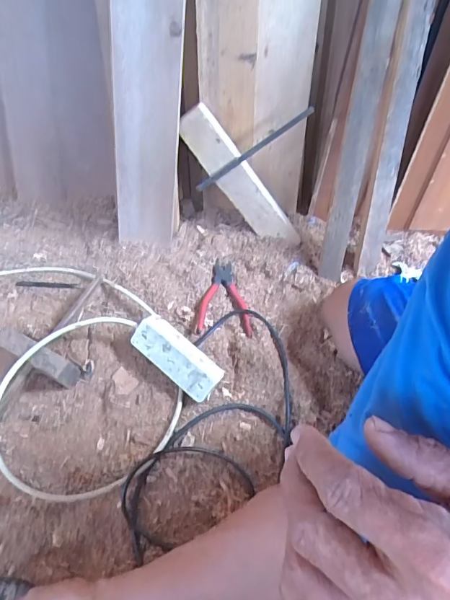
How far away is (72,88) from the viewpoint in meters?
0.757

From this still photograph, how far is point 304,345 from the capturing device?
810mm

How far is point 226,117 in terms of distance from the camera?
80.1cm

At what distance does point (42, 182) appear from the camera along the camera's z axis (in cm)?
91.6

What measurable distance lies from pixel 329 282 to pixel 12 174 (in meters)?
0.684

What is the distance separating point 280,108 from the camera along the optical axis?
89.7 centimetres

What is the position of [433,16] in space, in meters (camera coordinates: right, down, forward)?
(0.333, -0.453, 0.699)

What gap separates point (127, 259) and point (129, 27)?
1.276 feet

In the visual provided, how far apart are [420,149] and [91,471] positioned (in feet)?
2.607

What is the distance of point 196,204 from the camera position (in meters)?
0.935

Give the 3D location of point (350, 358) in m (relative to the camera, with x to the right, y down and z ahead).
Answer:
(0.221, 0.103, 0.767)

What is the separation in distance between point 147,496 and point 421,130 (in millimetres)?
775

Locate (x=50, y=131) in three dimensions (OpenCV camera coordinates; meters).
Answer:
(-0.334, -0.323, 0.839)

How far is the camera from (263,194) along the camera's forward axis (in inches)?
33.82

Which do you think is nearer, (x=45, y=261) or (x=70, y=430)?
(x=70, y=430)

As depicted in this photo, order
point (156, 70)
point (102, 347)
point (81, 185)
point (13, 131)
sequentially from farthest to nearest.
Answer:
point (81, 185)
point (13, 131)
point (102, 347)
point (156, 70)

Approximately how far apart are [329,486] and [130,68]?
2.194 feet

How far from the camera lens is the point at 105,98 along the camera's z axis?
0.748 meters

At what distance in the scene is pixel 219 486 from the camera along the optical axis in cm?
67.3

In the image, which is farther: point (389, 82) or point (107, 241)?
point (107, 241)

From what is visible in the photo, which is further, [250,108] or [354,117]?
[250,108]

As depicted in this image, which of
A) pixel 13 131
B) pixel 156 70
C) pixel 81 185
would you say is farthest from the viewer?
pixel 81 185

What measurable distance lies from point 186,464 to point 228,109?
0.616m
